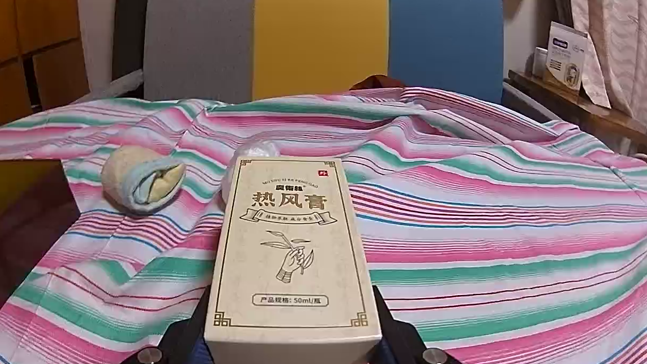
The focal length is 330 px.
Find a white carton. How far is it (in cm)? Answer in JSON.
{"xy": [293, 315], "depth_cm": 9.0}
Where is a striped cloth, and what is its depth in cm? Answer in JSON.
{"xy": [521, 242], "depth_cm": 21.6}
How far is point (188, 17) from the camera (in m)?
0.839
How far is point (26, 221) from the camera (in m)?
0.182
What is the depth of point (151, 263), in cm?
18.9
